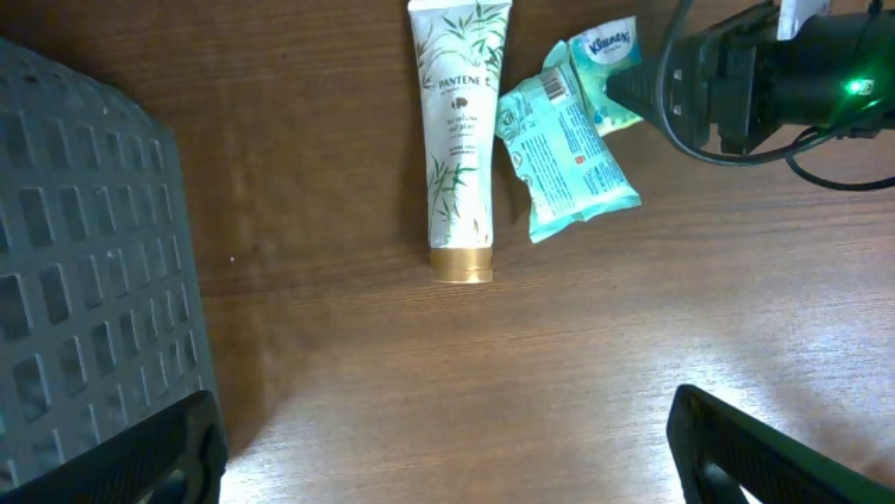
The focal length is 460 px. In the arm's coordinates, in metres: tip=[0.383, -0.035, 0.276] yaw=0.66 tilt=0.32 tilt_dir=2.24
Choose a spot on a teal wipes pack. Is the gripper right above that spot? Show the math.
Teal wipes pack: at (567, 168)
Going straight down, the gripper lands at: (448, 255)
Error right in the image ~ 0.084 m
Error up in the image ~ 0.064 m
Image right, in the arm's axes = (cos(yaw), sin(yaw)) = (cos(0.66), sin(0.66)) = (0.790, 0.613)
Image up, in the arm's axes = (-sin(yaw), cos(yaw)) = (-0.613, 0.790)
Move = error right * image right + error up * image up = 0.084 * (0.790, 0.613) + 0.064 * (-0.613, 0.790) = (0.027, 0.102) m
Goal = tip + move = (0.383, -0.035) + (0.027, 0.102) = (0.410, 0.067) m
Distance to move = sqrt(0.027**2 + 0.102**2) = 0.106 m
Lined up (within 0.02 m)? 0.106 >= 0.02, so no
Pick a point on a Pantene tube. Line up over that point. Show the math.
Pantene tube: at (457, 25)
Going straight down, the gripper lands at: (448, 255)
Error right in the image ~ 0.004 m
Error up in the image ~ 0.165 m
Image right, in the arm's axes = (cos(yaw), sin(yaw)) = (cos(0.66), sin(0.66)) = (0.790, 0.613)
Image up, in the arm's axes = (-sin(yaw), cos(yaw)) = (-0.613, 0.790)
Move = error right * image right + error up * image up = 0.004 * (0.790, 0.613) + 0.165 * (-0.613, 0.790) = (-0.098, 0.133) m
Goal = tip + move = (0.383, -0.035) + (-0.098, 0.133) = (0.285, 0.098) m
Distance to move = sqrt((-0.098)**2 + 0.133**2) = 0.165 m
Already lined up (within 0.02 m)? 0.165 >= 0.02, so no
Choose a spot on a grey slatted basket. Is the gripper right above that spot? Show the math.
Grey slatted basket: at (104, 340)
Going straight down, the gripper lands at: (448, 255)
Error right in the image ~ -0.184 m
Error up in the image ~ -0.035 m
Image right, in the arm's axes = (cos(yaw), sin(yaw)) = (cos(0.66), sin(0.66)) = (0.790, 0.613)
Image up, in the arm's axes = (-sin(yaw), cos(yaw)) = (-0.613, 0.790)
Move = error right * image right + error up * image up = -0.184 * (0.790, 0.613) + (-0.035) * (-0.613, 0.790) = (-0.124, -0.140) m
Goal = tip + move = (0.383, -0.035) + (-0.124, -0.140) = (0.259, -0.175) m
Distance to move = sqrt((-0.124)**2 + (-0.140)**2) = 0.187 m
Lined up (within 0.02 m)? 0.187 >= 0.02, so no
